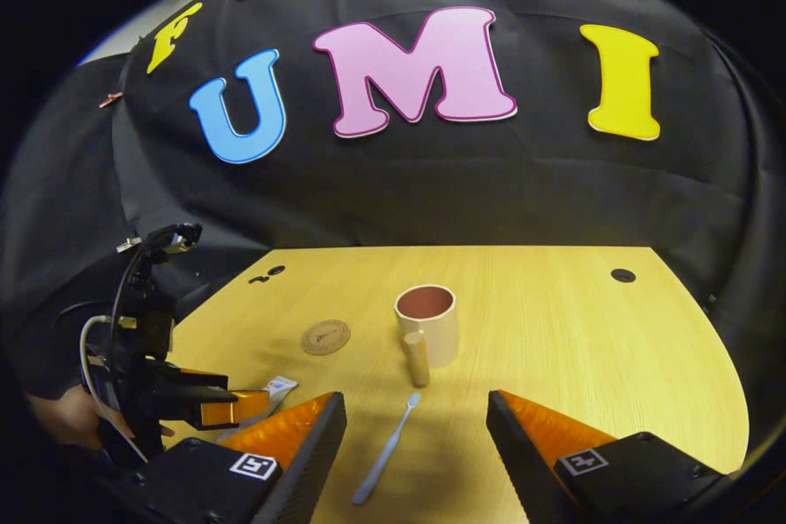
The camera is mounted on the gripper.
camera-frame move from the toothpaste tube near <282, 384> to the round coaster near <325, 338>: 4.9 cm right, 6.4 cm up and 9.7 cm forward
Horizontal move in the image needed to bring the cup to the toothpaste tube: left.
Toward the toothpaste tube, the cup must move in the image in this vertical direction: down.
